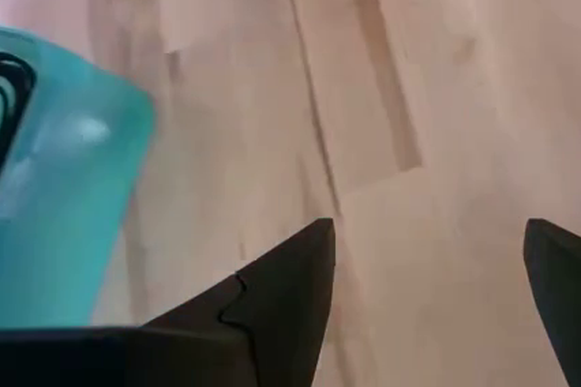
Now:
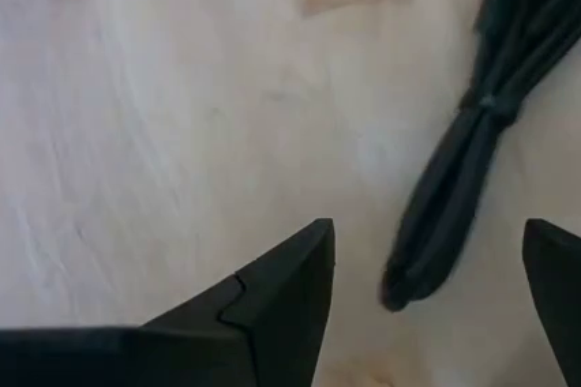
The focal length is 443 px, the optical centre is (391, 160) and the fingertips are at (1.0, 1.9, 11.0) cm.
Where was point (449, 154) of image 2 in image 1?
out of view
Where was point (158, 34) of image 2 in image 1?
[519, 83]
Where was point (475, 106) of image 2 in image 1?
out of view
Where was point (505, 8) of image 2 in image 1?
out of view
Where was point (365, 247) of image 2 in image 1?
out of view
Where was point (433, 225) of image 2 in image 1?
out of view
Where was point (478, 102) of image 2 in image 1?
out of view
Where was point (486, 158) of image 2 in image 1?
out of view
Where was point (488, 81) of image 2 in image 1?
out of view
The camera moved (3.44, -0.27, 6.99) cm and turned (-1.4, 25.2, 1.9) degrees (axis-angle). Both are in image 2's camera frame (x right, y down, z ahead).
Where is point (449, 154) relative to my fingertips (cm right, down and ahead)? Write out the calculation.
In image 1: out of view, so can't triangulate
Depth by eye ≈ 12.0 cm
Right of the camera = (x - centre x) · depth / focal length = (449 - 391) · 12.0 / 443 = 1.6 cm
Down from the camera = (y - centre y) · depth / focal length = (154 - 160) · 12.0 / 443 = -0.2 cm
From the fingertips = (right, down, depth) - fingertips = (1.6, -0.2, 12.0) - (1.0, 1.9, 11.0) = (0.6, -2.1, 1.0) cm
Between the fingers? no
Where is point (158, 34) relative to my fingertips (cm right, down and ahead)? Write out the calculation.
In image 1: (519, 83)
Lens distortion: small
With the camera's turn undone = (519, 83) rotated by (1.4, -25.2, -1.9) degrees = (318, 73)
Disparity in x = 318 - 158 = 160 px
Pixels from centre = 318 - 391 = -73 px
Depth = (focal length · move right - pixels from centre · move ahead) / disparity = (443 · 3.44 - (-73) · 6.99) / 160 = (1523.92 - (-510.27)) / 160 = 2034.19 / 160 = 12.7 cm
Right of the camera = (x - centre x) · depth / focal length = (158 - 391) · 12.7 / 443 = -6.7 cm
Down from the camera = (y - centre y) · depth / focal length = (34 - 160) · 12.7 / 443 = -3.6 cm
From the fingertips = (right, down, depth) - fingertips = (-6.7, -3.6, 12.7) - (1.0, 1.9, 11.0) = (-7.7, -5.5, 1.7) cm
Between the fingers? no
